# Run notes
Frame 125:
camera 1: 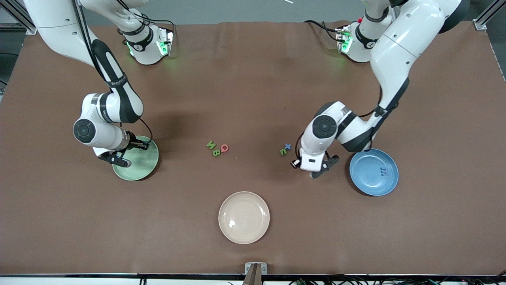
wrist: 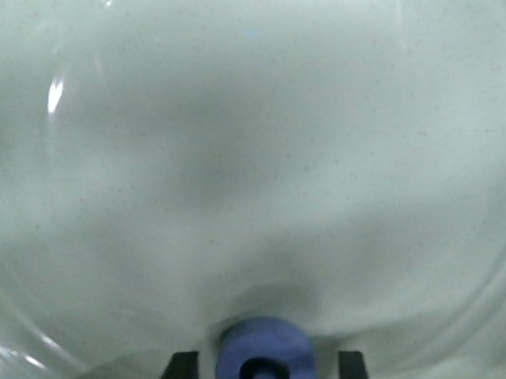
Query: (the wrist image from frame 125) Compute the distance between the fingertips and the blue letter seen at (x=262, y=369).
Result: The gap from the gripper tips to the blue letter seen at (x=262, y=369) is around 0.6 cm.
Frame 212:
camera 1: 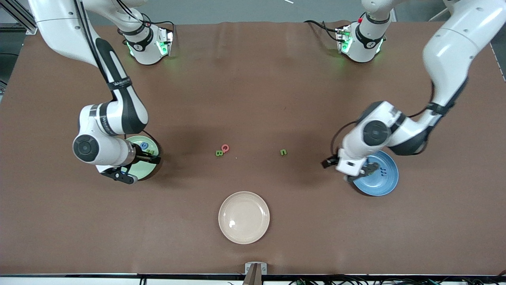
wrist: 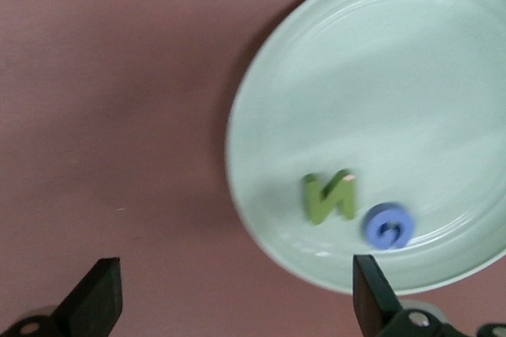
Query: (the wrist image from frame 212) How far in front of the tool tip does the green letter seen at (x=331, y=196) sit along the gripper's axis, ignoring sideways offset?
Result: The along-axis distance from the fingertips to the green letter seen at (x=331, y=196) works out to 7.5 cm.
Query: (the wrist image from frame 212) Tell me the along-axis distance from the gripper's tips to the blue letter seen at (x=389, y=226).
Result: Along where the gripper points, the separation between its tips and the blue letter seen at (x=389, y=226) is 8.6 cm.
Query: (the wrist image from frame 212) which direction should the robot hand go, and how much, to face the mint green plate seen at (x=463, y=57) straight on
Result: In the wrist camera view, aligning the jaws with the mint green plate seen at (x=463, y=57) takes a move of 12.4 cm right and 8.8 cm up.
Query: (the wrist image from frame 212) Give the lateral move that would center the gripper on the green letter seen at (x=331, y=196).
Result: Taken left-right from the claw, the green letter seen at (x=331, y=196) is located 5.3 cm right.
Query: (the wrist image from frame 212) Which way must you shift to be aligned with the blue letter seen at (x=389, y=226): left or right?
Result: With respect to the fingers, the blue letter seen at (x=389, y=226) is located on the right.
